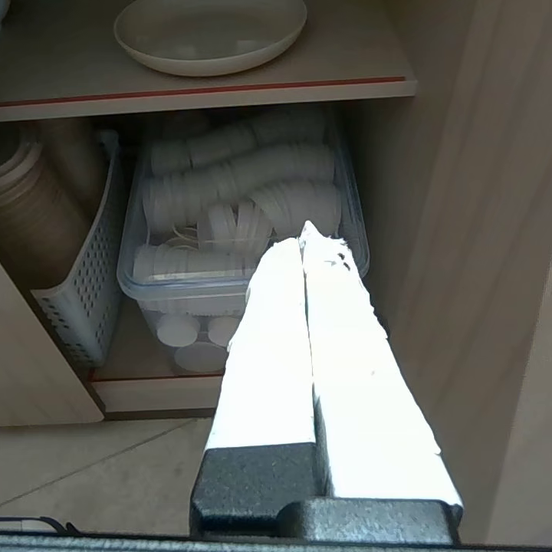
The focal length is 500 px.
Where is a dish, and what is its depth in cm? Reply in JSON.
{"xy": [209, 34], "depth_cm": 55.6}
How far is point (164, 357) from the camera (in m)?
0.761
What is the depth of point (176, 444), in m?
0.770
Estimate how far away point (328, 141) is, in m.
0.762
